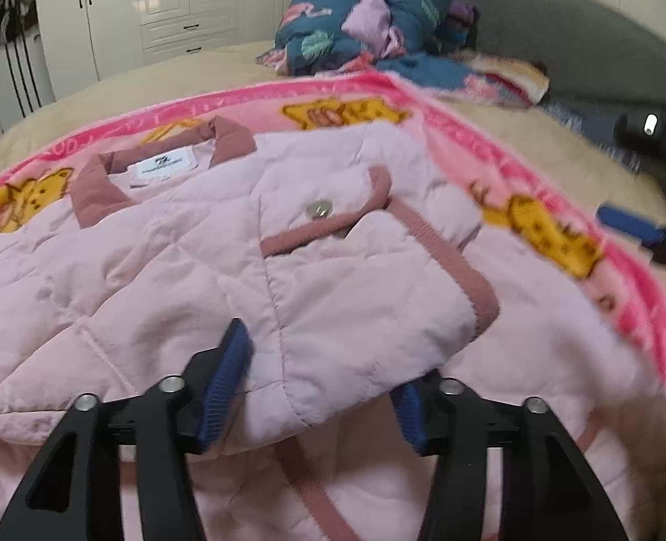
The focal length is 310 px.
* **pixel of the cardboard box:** Not found
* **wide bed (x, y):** (123, 88)
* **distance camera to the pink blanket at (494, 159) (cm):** 42
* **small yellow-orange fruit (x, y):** Not in the image
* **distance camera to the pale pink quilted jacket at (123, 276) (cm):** 14
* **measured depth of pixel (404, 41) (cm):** 76
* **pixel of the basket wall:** Not in view
